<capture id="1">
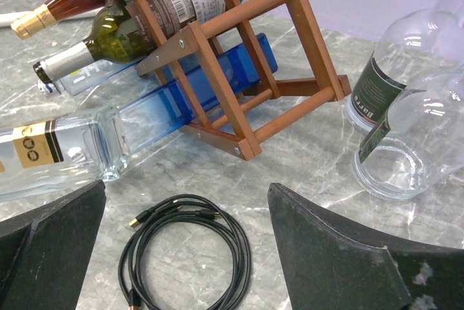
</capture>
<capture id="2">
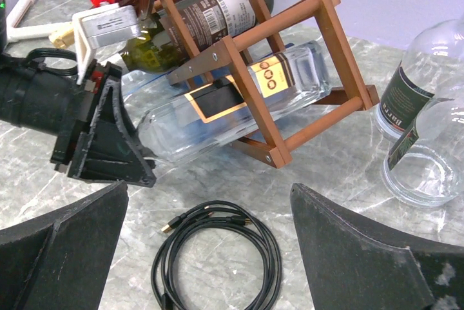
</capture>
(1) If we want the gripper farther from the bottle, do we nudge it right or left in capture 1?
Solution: right
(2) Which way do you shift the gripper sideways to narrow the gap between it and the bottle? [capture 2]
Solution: right
